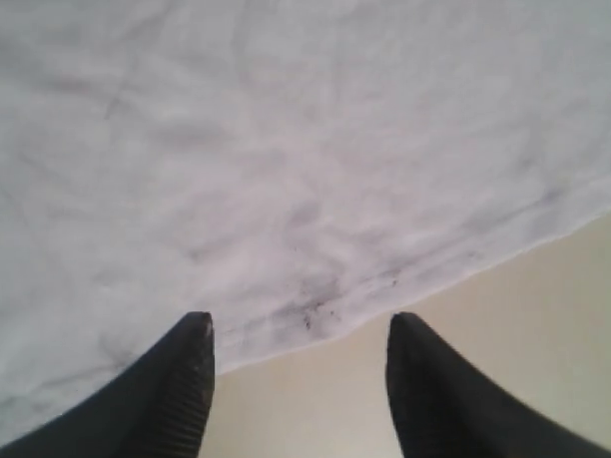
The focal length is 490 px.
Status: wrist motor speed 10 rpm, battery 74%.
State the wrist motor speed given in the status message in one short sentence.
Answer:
The wrist motor speed is 10 rpm.
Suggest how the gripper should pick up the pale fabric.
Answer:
Pinch its edge gently
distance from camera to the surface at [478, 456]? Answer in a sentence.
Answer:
The distance between the lens and the surface at [478, 456] is 6.9 cm.
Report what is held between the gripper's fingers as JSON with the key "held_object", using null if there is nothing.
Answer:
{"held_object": null}
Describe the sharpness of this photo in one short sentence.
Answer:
The photo is soft and somewhat blurry, with little fine detail.
